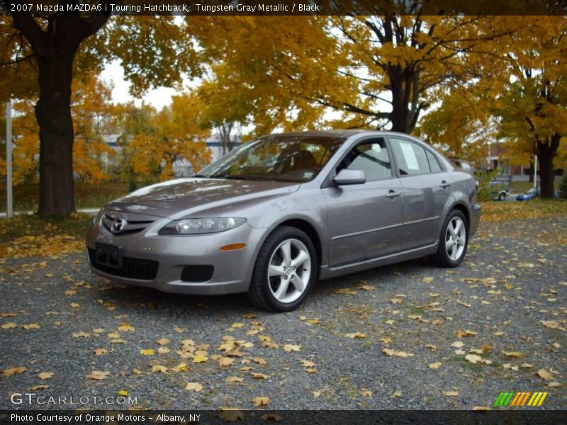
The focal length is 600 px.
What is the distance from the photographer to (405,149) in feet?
21.9

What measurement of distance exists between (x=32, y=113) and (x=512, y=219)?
20.2 m

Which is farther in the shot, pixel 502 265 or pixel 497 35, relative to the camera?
pixel 497 35

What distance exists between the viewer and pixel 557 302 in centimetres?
568

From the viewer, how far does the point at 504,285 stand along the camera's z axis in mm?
6371

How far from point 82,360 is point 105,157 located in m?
43.5

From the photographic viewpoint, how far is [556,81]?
23.0m

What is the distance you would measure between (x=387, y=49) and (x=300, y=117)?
278 cm

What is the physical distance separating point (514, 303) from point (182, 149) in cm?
2954

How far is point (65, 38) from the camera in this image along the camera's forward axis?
11.5m

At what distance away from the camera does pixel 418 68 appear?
56.9 feet

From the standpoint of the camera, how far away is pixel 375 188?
19.6 feet

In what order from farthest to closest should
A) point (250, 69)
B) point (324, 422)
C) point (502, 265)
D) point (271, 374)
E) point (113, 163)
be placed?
1. point (113, 163)
2. point (250, 69)
3. point (502, 265)
4. point (271, 374)
5. point (324, 422)

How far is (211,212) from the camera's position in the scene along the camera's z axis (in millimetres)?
4766

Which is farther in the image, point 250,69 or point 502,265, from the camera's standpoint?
point 250,69

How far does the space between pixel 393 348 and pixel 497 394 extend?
890 mm

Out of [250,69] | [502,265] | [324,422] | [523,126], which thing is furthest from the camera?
[523,126]

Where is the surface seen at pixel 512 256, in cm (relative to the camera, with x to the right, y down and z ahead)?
(313, 60, 825)

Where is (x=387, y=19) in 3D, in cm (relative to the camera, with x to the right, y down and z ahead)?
(274, -509, 1591)

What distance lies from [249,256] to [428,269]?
312cm

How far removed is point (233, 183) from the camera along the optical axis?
5.57 metres

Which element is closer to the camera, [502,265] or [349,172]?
[349,172]

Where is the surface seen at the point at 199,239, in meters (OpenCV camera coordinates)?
(-0.65, 0.20, 4.64)
